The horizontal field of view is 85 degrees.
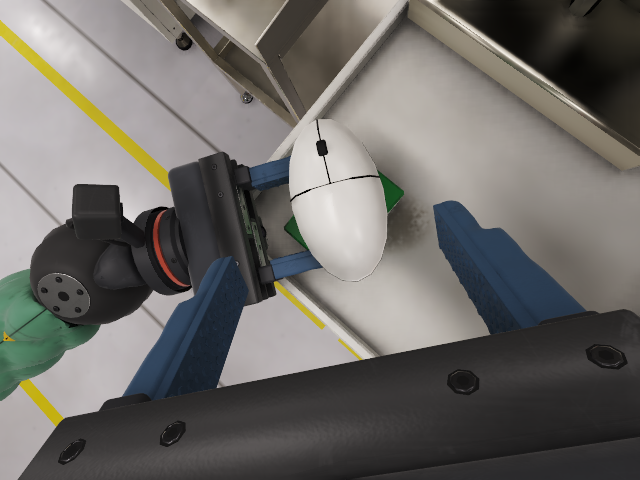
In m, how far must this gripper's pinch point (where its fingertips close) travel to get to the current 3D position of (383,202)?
0.08

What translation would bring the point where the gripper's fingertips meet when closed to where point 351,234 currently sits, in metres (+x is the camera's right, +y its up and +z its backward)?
(0.012, 0.008, -0.057)

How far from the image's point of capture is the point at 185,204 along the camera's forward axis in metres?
0.25

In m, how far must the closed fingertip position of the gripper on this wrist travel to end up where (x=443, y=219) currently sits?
0.05

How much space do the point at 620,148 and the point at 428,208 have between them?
153mm

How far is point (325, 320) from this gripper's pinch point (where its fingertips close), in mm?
183

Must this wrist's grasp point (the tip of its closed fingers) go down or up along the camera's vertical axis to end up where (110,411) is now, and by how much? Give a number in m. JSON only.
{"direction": "down", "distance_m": 0.030}

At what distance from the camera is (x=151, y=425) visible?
0.07m

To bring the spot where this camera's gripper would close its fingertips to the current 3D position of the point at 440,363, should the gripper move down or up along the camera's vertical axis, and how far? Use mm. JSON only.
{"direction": "down", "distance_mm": 16}

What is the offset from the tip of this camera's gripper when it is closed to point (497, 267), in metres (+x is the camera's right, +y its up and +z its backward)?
(0.042, -0.003, 0.057)

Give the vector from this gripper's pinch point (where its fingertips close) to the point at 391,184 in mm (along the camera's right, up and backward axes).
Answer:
(54, 51, -143)

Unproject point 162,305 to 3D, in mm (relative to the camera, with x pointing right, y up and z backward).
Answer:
(-561, -233, -1250)

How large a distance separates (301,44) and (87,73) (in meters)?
0.92

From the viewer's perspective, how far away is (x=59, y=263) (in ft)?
0.80

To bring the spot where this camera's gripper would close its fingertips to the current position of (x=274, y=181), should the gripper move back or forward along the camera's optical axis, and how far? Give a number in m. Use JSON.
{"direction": "forward", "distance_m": 0.109}

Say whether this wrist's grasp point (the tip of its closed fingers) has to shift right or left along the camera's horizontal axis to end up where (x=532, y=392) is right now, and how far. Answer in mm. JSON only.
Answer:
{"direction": "right", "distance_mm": 24}

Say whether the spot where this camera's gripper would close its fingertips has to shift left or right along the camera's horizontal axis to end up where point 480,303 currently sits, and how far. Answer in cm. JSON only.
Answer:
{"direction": "right", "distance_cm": 4.2}

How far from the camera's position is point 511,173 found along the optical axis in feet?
1.04

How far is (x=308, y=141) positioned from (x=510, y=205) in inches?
8.09

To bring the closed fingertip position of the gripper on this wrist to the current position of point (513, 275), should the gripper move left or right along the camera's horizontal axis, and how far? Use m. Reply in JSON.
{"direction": "right", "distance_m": 0.044}
